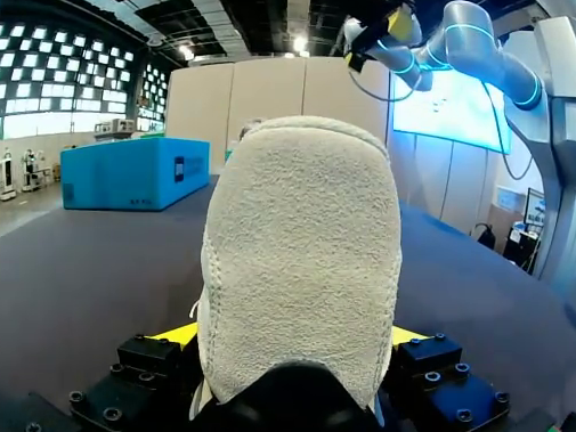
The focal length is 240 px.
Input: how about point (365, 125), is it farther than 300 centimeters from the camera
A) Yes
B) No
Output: B) No
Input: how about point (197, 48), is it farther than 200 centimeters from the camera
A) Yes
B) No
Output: A) Yes
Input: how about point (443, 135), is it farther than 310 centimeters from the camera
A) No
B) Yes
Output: A) No
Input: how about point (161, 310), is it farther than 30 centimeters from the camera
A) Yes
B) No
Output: B) No
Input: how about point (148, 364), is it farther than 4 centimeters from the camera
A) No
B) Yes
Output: B) Yes
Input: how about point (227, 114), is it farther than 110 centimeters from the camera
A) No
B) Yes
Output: B) Yes
